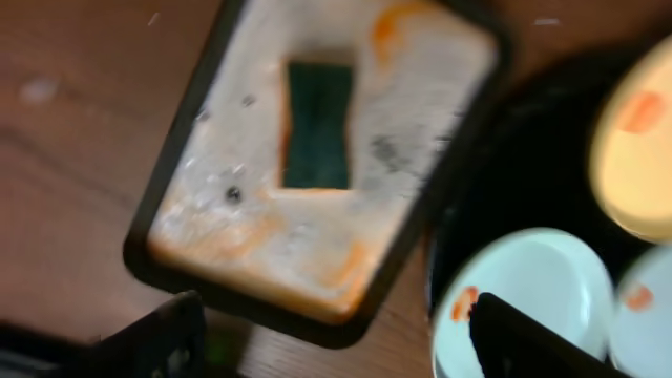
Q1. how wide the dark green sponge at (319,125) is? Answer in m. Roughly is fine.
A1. That'd be about 0.04 m.

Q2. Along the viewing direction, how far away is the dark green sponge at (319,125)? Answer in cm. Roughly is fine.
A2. Its depth is about 25 cm.

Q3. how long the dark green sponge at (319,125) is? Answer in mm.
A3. 89 mm end to end.

